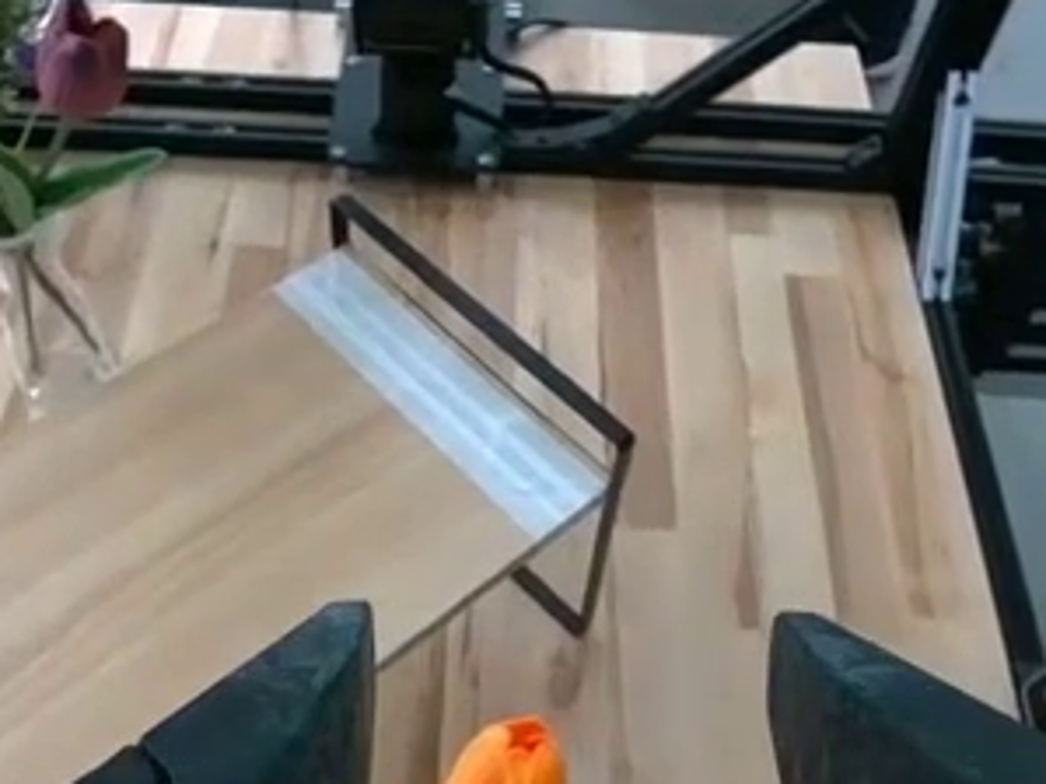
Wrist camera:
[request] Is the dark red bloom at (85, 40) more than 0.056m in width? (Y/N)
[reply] N.
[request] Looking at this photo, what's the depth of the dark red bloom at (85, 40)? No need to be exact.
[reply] 17in or so.
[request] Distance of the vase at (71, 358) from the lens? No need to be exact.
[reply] Roughly 28in.
